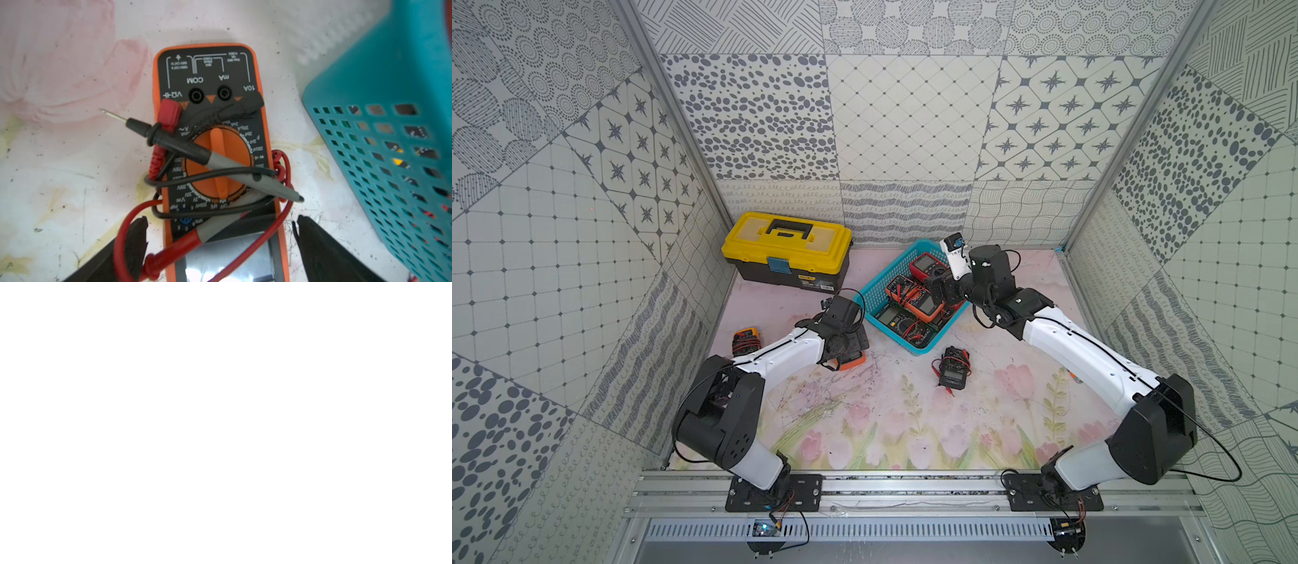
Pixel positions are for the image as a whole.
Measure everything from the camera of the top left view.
How should I move — left/right, up/down — so the gripper aims at the turquoise basket at (391, 122)? Use cm.

8.1 centimetres right and 5.9 centimetres up.

